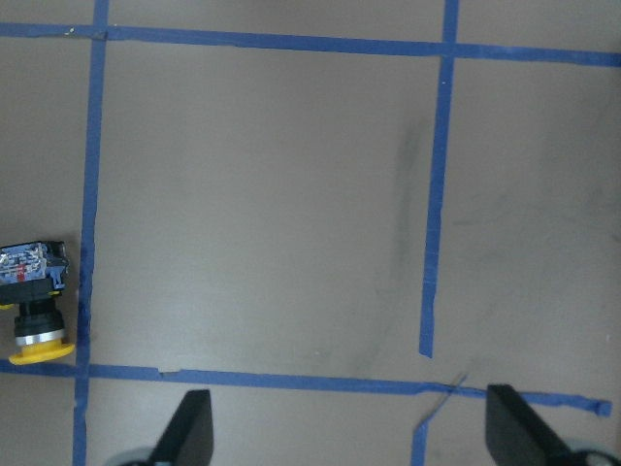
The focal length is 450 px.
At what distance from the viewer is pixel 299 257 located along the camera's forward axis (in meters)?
0.315

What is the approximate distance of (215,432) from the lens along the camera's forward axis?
1.054ft

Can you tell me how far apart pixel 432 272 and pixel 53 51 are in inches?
11.97

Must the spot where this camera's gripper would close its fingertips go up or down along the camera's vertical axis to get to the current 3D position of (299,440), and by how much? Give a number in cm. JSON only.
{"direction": "down", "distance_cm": 8.9}

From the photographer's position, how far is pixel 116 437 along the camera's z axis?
32.2 cm

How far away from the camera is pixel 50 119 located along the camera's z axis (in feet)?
1.024

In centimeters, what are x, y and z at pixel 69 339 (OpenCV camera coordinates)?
(-17.2, 7.4, 31.8)

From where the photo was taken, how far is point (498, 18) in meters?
0.307

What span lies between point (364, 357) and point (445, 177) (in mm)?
139

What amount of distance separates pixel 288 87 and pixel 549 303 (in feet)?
0.774

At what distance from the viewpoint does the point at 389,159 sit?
31.2 cm

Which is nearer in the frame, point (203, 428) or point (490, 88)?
point (203, 428)

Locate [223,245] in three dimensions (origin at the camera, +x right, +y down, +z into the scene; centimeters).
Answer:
(-6.2, 0.7, 31.5)

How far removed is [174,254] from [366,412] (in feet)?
0.576

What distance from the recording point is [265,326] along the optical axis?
31.7cm

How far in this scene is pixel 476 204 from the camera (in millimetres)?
313

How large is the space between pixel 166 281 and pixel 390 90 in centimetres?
20.4

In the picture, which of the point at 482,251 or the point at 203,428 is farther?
the point at 482,251

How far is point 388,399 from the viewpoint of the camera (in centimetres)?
31.9

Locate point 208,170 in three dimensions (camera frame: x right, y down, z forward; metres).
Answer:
(-0.072, -0.045, 0.313)

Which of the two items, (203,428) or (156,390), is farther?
(156,390)

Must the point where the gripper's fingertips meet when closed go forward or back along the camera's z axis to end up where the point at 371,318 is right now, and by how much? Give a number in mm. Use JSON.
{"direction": "forward", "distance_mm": 156}

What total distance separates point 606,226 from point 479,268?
0.093 metres

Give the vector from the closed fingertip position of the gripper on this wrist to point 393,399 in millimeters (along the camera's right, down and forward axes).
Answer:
(46, 59, 159)

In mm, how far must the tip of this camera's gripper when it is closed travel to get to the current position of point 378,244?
166
